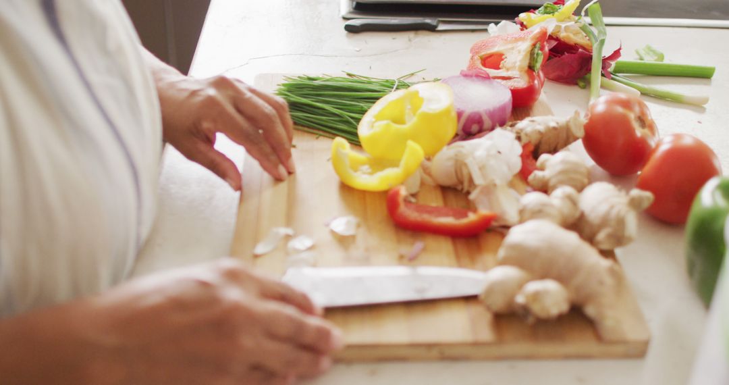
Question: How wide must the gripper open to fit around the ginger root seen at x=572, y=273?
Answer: 2.6in

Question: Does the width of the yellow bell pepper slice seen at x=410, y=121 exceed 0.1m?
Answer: no

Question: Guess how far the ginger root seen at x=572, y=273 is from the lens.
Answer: 29.9in

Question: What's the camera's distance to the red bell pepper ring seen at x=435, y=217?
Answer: 33.9in

